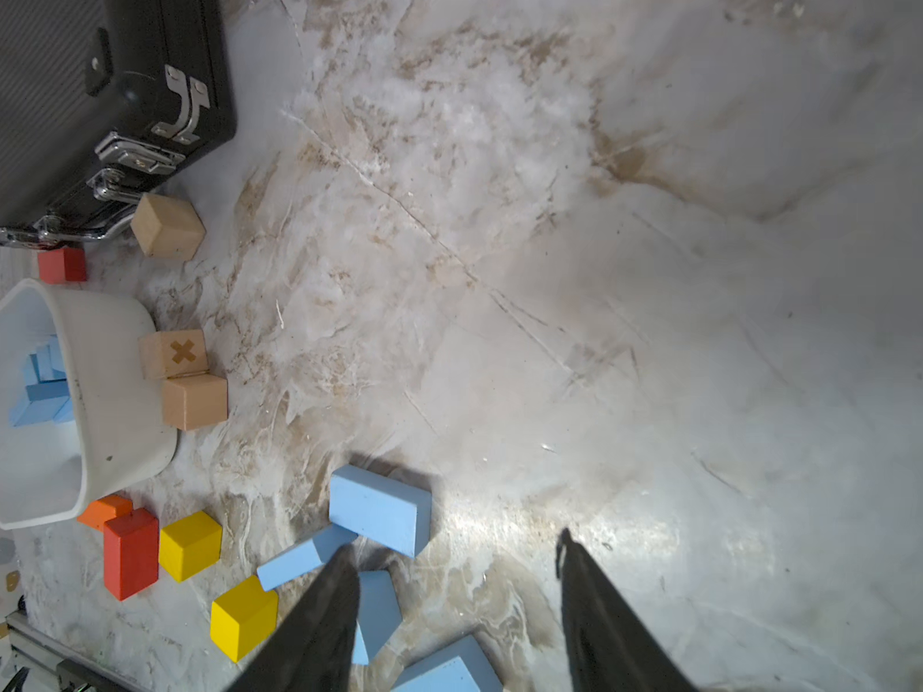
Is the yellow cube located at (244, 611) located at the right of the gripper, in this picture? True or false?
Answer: false
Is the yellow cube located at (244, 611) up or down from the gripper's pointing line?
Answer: down
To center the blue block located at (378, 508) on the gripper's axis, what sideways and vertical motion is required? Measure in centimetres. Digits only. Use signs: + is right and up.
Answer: -4.5, -8.0
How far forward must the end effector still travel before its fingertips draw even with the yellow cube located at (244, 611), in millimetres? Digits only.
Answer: 95
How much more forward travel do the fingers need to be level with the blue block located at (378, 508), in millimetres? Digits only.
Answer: 87
